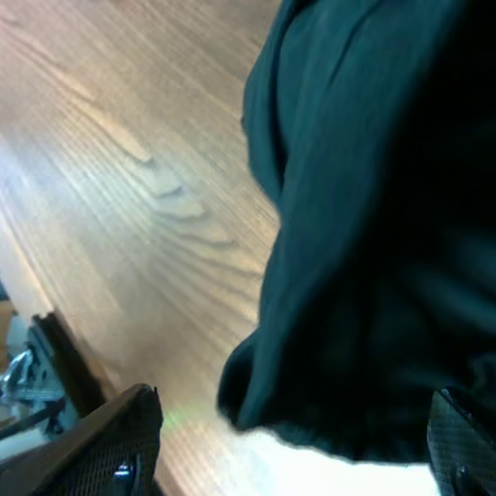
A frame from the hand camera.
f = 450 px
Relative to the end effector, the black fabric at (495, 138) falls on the right.
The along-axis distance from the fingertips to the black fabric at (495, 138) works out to 4.2 inches.
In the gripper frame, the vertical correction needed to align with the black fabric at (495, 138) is 1.5 inches up.
